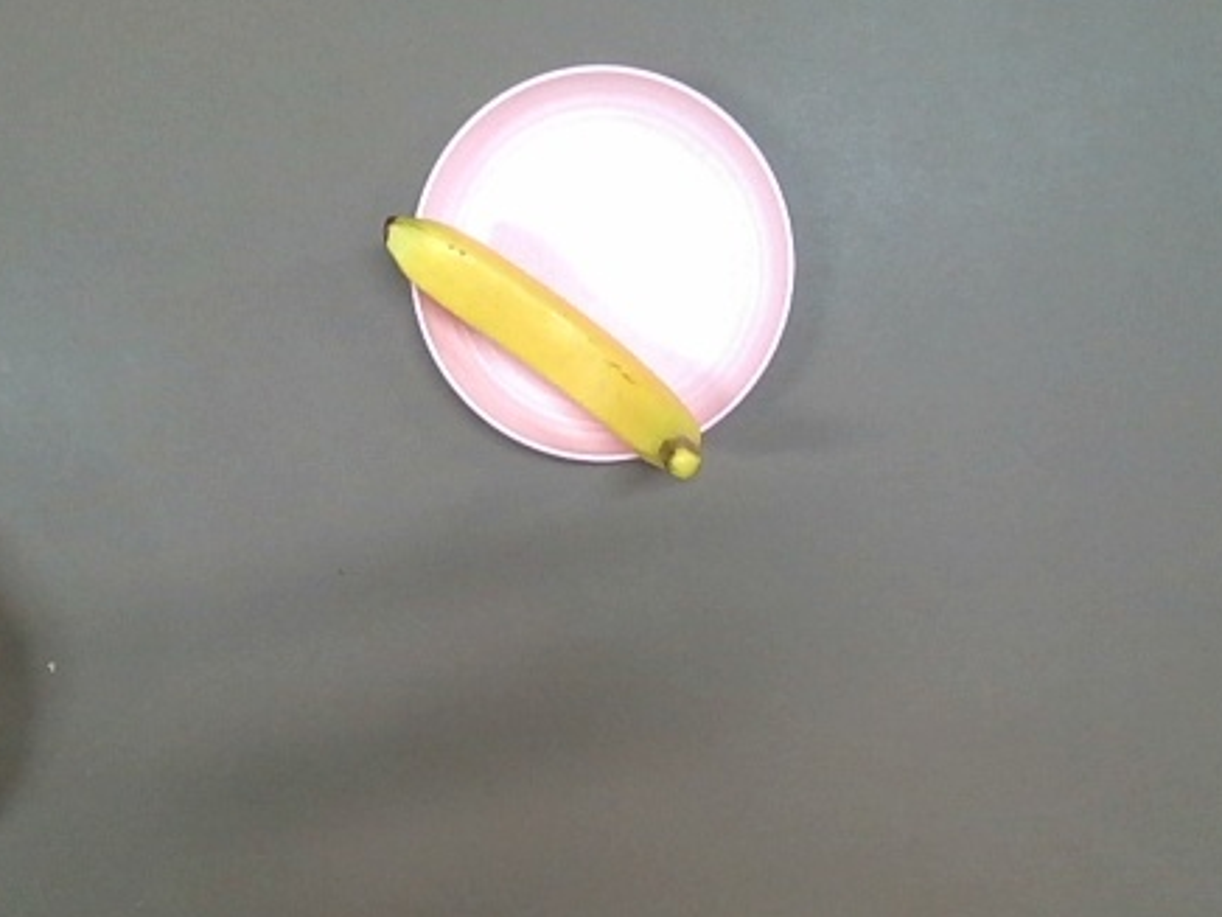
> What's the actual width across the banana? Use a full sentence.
The real width of the banana is roughly 0.035 metres.
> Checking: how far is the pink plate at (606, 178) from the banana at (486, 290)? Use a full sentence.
Between the pink plate at (606, 178) and the banana at (486, 290), the distance is 0.091 metres.
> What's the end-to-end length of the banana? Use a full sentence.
The estimate for the length of the banana is 0.187 metres.
